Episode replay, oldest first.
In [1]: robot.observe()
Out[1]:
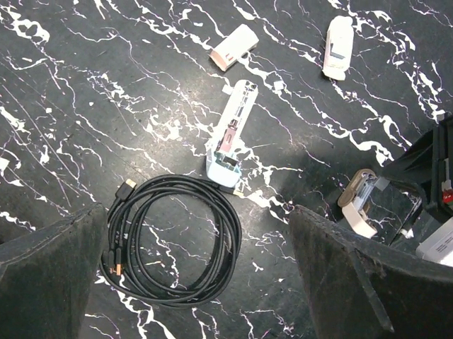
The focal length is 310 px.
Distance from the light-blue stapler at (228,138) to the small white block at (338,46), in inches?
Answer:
~7.8 in
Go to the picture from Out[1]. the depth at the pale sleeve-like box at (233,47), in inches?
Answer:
~14.6 in
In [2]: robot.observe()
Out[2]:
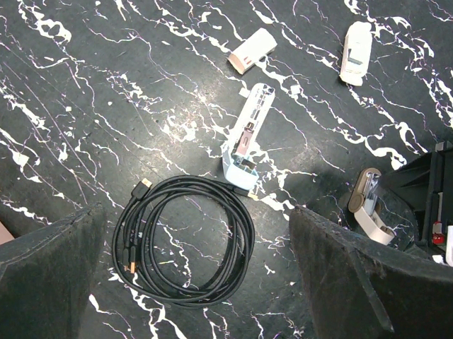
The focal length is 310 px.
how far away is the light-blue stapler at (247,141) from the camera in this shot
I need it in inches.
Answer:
~13.4 in
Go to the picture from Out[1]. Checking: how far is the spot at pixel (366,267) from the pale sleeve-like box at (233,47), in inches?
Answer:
~13.2 in
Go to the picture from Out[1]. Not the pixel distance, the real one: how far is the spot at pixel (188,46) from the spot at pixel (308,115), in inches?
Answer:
~7.0 in
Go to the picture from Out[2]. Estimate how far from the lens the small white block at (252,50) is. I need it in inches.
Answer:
~14.8 in
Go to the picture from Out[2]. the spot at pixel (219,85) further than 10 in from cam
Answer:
yes
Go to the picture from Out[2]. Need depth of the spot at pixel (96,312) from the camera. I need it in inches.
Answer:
~13.5 in
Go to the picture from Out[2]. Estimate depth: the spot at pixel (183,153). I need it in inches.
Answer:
~14.7 in
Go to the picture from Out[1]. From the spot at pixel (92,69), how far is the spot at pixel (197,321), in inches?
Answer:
~12.9 in
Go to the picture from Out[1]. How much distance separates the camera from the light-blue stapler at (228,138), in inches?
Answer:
~13.6 in
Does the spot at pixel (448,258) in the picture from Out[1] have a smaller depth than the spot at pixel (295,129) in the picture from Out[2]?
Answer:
yes
